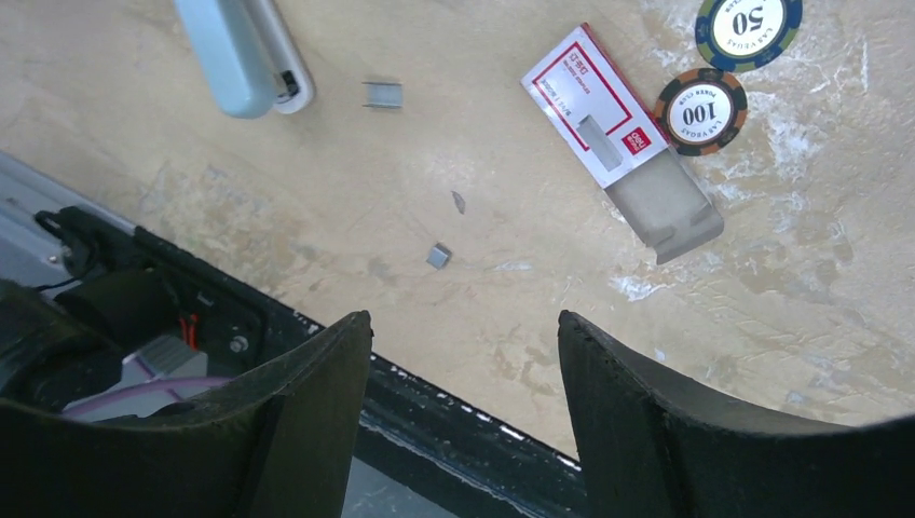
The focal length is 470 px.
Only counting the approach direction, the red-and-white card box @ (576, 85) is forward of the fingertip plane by 126 millimetres.
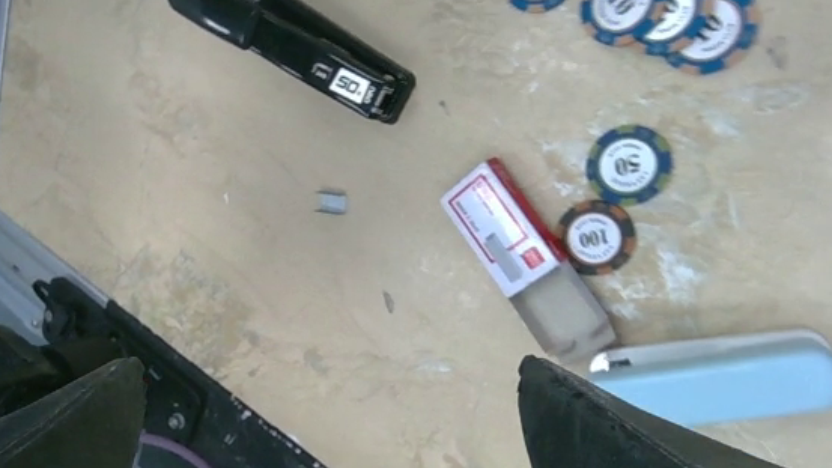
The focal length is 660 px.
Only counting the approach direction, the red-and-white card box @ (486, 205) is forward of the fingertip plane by 195 millimetres.
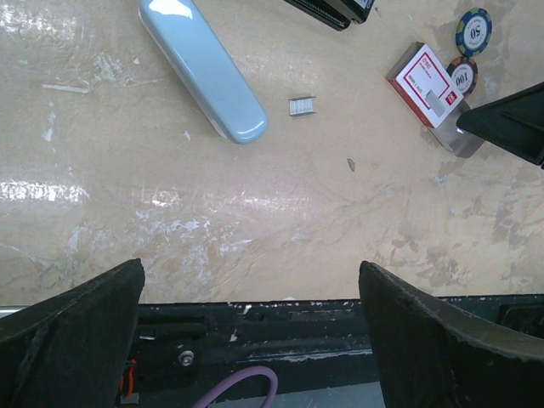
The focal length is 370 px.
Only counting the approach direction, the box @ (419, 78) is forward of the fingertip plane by 202 millimetres.
